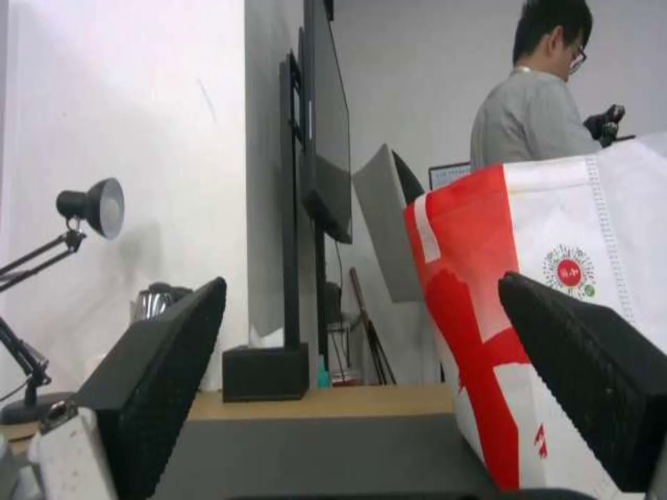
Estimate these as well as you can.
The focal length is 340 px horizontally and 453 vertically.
the depth at pixel 635,171 in centimeters? Tell me briefly.
Answer:
Looks like 33.5 cm.
Compute the depth of pixel 127,145 in camera coordinates. Report lengths in centimeters. Answer in a sentence.
Answer:
That's 107.9 cm.
How far away from the viewer does pixel 383,30 sit in centimeters? Tell me briefly.
Answer:
Close to 350.2 cm.
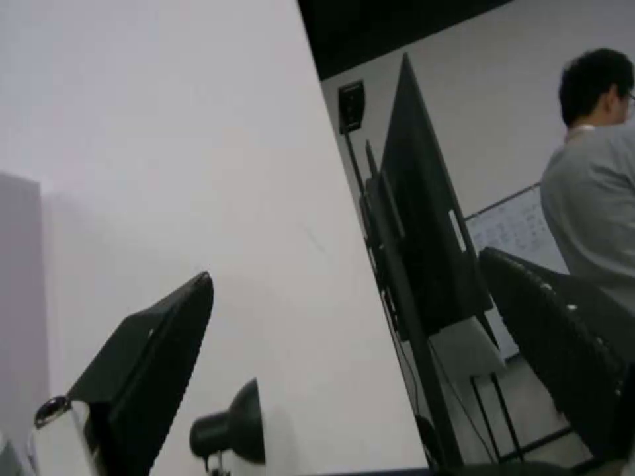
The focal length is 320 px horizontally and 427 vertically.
the depth at pixel 469,442 in centimeters? Tell me briefly.
Answer:
Looks like 296.1 cm.
Compute the depth of pixel 18,195 in camera coordinates. Report lengths in centimeters. Answer in a sentence.
Answer:
That's 85.7 cm.
How far away from the viewer does pixel 479,159 sit in centimeters? Tell me briefly.
Answer:
Close to 294.2 cm.
